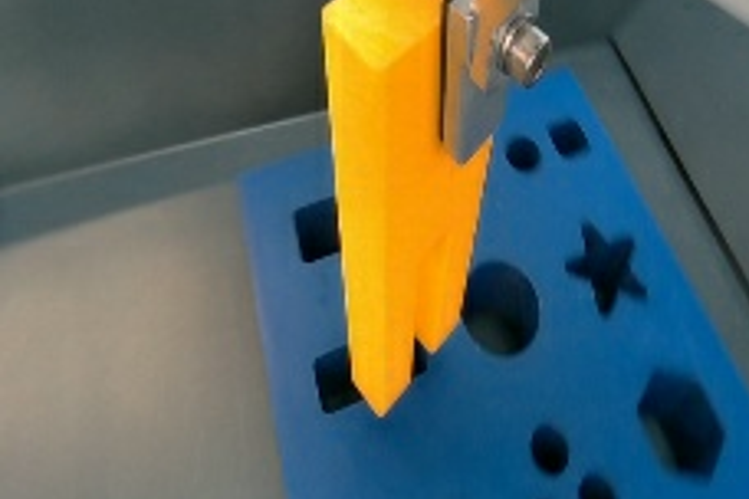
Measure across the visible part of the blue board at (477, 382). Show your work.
Actual size ≈ 22.6 cm
Opposite edges: (280, 445), (700, 313)
Size in pixels = √((700 - 280)² + (445 - 313)²) = 440 px
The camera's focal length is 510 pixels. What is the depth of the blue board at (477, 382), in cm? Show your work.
Distance = focal length · actual size / size in pixels = 510 · 22.6 / 440 = 26.2 cm
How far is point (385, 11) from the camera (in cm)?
12.6
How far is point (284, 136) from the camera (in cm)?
38.4
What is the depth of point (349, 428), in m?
0.244
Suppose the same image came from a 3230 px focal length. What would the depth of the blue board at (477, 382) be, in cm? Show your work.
Distance = focal length · actual size / size in pixels = 3230 · 22.6 / 440 = 165.9 cm
